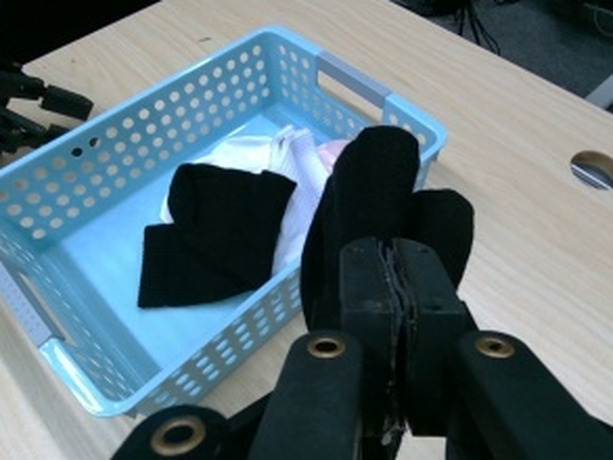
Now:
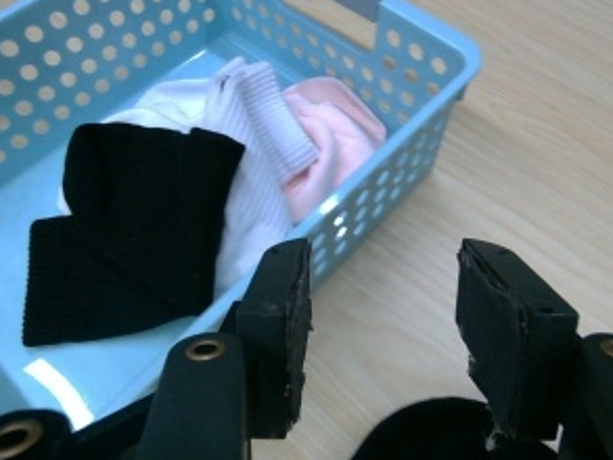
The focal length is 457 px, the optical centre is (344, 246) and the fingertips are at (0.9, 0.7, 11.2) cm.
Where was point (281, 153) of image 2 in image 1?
[315, 189]
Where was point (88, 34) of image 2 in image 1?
[190, 105]
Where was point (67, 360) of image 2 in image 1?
[165, 318]
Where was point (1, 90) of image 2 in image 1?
[133, 140]
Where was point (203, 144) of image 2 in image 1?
[270, 181]
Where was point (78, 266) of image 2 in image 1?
[177, 256]
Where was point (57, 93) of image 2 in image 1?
[164, 142]
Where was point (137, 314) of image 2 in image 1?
[215, 289]
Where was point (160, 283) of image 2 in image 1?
[235, 267]
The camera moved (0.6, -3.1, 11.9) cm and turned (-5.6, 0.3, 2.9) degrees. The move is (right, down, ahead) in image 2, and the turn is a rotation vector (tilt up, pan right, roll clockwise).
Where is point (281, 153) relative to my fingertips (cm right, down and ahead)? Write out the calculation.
Same point in image 1: (315, 189)
Lens distortion: small
Without the rotation = (315, 189) rotated by (5.6, -0.3, -2.9) degrees = (308, 145)
Parallax in x = 308 − 281 = 27 px
Pixels from centre = 308 − 344 = -36 px
Depth = (focal length × move right − pixels from centre × move ahead) / parallax = (457 × 0.6 − (-36) × 11.9) / 27 = (274.2 − (-428.4)) / 27 = 702.6 / 27 = 26.0 cm
Right of the camera = (x − centre x) × depth / focal length = (281 − 344) × 26.0 / 457 = -3.6 cm
Down from the camera = (y − centre y) × depth / focal length = (153 − 246) × 26.0 / 457 = -5.3 cm
Offset = (right, down, depth) − fingertips = (-3.6, -5.3, 26.0) − (0.9, 0.7, 11.2) = (-4.5, -6.0, 14.8) cm
Between the fingers? no
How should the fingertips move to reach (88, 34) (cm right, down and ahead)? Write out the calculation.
Same point in image 1: (190, 105)
Lens distortion: small
Without the rotation = (190, 105) rotated by (5.6, -0.3, -2.9) degrees = (173, 63)
Parallax in x = 173 − 88 = 85 px
Pixels from centre = 173 − 344 = -171 px
Depth = (focal length × move right − pixels from centre × move ahead) / parallax = (457 × 0.6 − (-171) × 11.9) / 85 = (274.2 − (-2034.9)) / 85 = 2309.1 / 85 = 27.2 cm
Right of the camera ≈ -15.4 cm
Down from the camera ≈ -12.7 cm
Offset = (right, down, depth) − fingertips = (-15.4, -12.7, 27.2) − (0.9, 0.7, 11.2) = (-16.3, -13.4, 16.0) cm
Between the fingers? no
